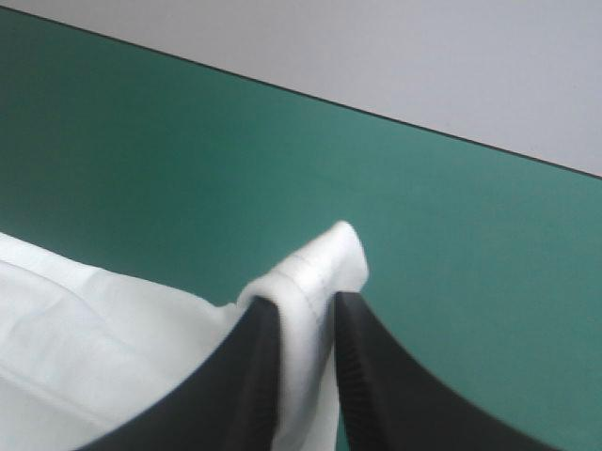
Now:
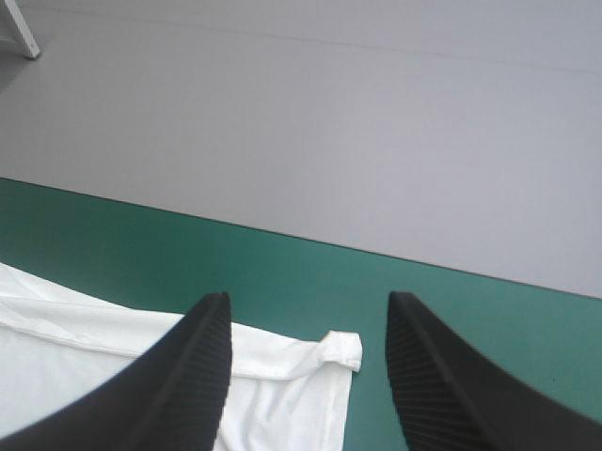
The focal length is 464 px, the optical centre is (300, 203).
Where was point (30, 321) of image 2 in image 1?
out of view
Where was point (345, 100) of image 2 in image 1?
out of view
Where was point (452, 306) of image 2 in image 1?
[600, 245]
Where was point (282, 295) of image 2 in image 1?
[271, 199]
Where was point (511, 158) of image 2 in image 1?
out of view
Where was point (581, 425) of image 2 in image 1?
on the gripper
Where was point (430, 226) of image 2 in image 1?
[559, 90]
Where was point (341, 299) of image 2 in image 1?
[384, 215]
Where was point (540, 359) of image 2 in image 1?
out of view
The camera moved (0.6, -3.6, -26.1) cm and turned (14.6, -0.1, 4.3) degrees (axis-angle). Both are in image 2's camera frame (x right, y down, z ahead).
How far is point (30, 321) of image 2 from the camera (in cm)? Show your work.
In image 1: out of view, so can't triangulate
Estimated depth ≈ 50.6 cm
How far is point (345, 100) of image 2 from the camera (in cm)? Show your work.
In image 1: out of view, so can't triangulate
Estimated depth ≈ 73.7 cm
